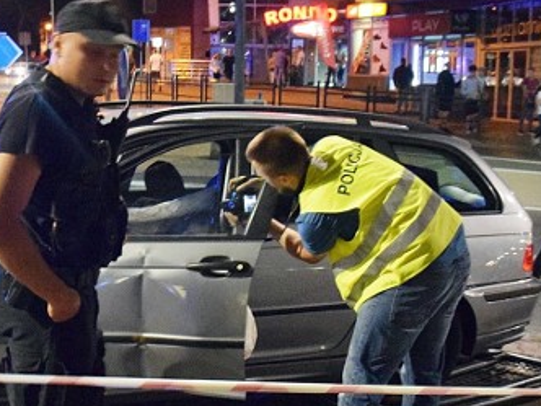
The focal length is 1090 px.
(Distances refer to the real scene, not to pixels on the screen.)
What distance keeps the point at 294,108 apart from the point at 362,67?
38698 millimetres

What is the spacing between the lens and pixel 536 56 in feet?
102

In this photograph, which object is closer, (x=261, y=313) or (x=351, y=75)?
(x=261, y=313)

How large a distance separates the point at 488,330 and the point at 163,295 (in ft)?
6.62

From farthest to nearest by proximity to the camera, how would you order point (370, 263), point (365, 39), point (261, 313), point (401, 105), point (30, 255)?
point (365, 39)
point (401, 105)
point (261, 313)
point (370, 263)
point (30, 255)

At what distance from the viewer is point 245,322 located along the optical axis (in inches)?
211

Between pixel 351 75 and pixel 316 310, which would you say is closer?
pixel 316 310

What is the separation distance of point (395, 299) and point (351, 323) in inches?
46.6

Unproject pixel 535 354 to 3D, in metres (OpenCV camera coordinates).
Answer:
(1.83, 1.05, 7.57)

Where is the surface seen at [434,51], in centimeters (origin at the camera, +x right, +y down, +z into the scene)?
(569, -525, 3875)

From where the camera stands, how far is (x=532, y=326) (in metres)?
8.68

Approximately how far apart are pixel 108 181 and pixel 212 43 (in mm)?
58227

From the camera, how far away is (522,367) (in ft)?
23.0

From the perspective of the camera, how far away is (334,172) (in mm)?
4562

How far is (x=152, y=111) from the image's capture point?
5.80 metres

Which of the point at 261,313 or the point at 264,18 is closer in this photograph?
the point at 261,313

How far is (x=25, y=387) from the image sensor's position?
12.0 feet

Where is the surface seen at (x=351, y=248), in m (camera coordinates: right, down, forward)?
(0.34, 0.19, 4.59)

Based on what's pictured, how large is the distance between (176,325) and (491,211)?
2.14m

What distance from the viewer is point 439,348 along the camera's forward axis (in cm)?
491

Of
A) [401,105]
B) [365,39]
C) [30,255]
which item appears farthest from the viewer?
[365,39]

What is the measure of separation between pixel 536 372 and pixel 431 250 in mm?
2647

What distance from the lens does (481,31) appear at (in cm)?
3497
